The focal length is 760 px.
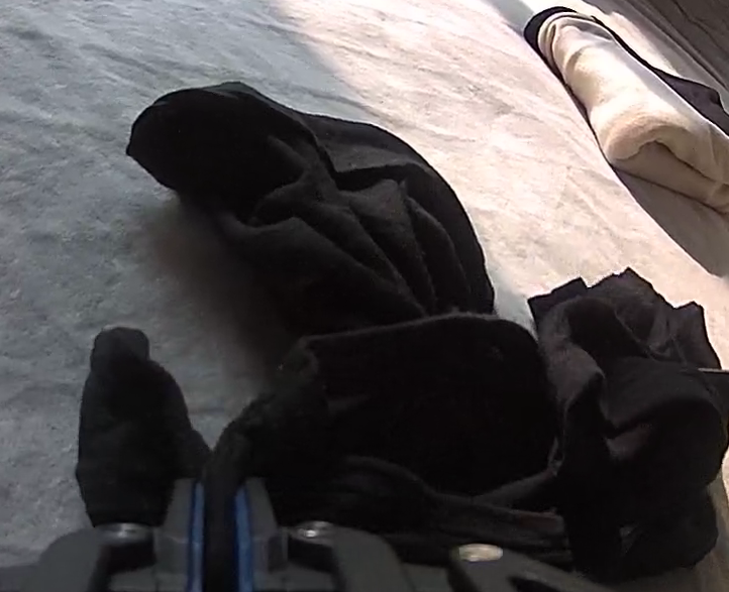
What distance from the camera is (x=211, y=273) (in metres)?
0.259

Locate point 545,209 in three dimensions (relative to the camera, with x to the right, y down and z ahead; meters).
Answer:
(0.106, -0.050, 0.428)

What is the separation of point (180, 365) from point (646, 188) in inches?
17.27

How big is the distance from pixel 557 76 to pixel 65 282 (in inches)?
19.25

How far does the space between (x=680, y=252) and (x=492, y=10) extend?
26.2 centimetres

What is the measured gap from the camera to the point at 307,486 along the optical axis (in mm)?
170

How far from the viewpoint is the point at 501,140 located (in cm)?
46.2

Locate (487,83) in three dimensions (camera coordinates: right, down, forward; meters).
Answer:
(0.088, -0.145, 0.503)

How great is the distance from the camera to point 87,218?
249 millimetres

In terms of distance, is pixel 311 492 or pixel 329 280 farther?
pixel 329 280

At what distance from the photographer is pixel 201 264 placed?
0.854 feet

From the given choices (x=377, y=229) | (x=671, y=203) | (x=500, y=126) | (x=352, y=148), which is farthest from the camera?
(x=671, y=203)

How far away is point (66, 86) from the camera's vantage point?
0.939ft

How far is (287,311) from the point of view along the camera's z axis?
238 mm

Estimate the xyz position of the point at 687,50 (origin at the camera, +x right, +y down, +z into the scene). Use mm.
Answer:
(426, -309, 874)

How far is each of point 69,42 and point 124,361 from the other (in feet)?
0.642

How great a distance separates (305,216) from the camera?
0.811 feet

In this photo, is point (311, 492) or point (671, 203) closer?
point (311, 492)

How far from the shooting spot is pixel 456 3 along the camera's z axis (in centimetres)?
57.8

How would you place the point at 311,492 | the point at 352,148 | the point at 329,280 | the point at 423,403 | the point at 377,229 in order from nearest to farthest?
the point at 311,492, the point at 423,403, the point at 329,280, the point at 377,229, the point at 352,148

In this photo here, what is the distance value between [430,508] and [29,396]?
0.114m

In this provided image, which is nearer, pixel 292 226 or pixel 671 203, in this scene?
pixel 292 226

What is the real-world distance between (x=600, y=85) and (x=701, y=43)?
49.7cm
